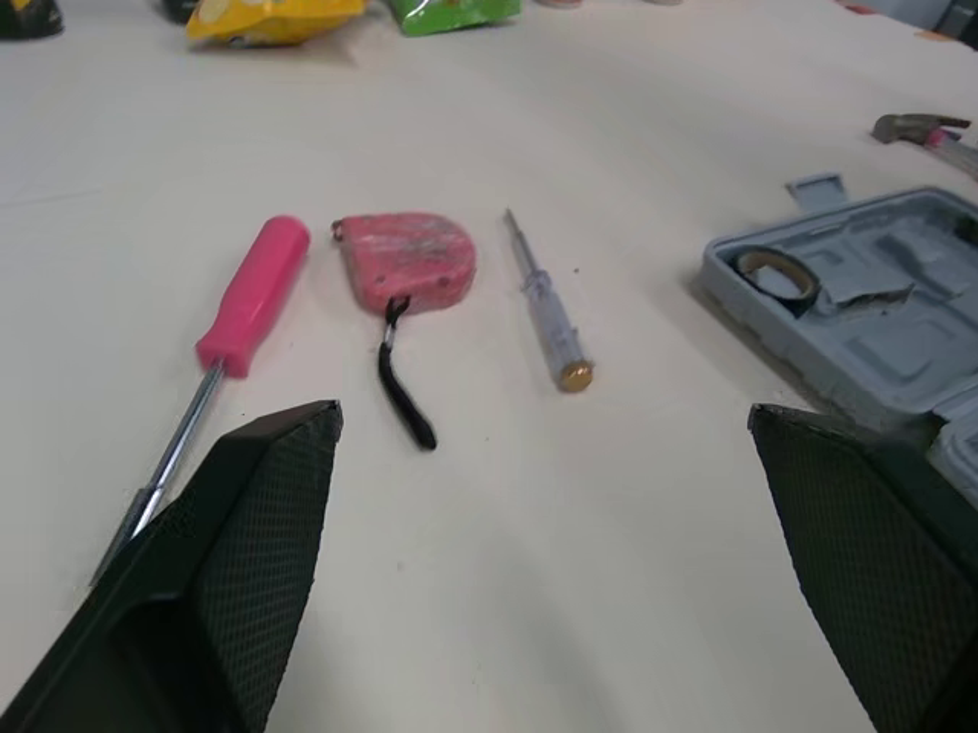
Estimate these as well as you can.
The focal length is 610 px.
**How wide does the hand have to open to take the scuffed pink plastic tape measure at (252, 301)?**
It's about 0.8 inches across.

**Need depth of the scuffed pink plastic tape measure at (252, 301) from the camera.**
Somewhere near 9.0 inches.

